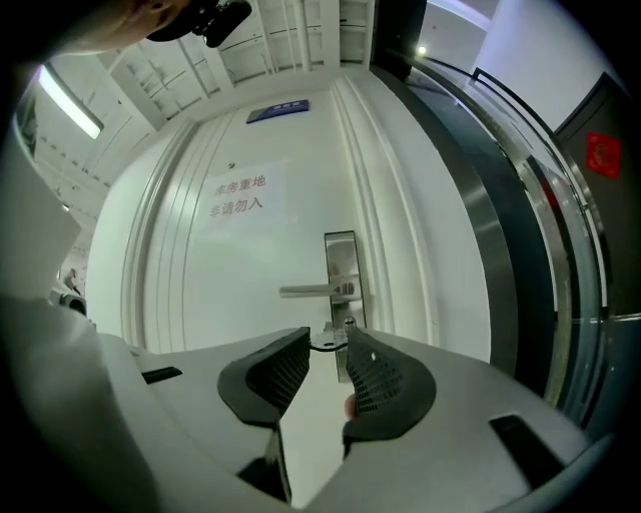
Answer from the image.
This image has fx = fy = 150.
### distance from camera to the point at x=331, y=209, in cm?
36.0

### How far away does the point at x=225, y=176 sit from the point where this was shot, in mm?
428

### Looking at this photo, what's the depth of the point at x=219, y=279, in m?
0.341

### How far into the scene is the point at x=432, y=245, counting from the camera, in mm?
278

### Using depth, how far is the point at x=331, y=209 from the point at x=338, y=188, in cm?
6.6

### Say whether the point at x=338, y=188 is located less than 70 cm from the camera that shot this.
yes

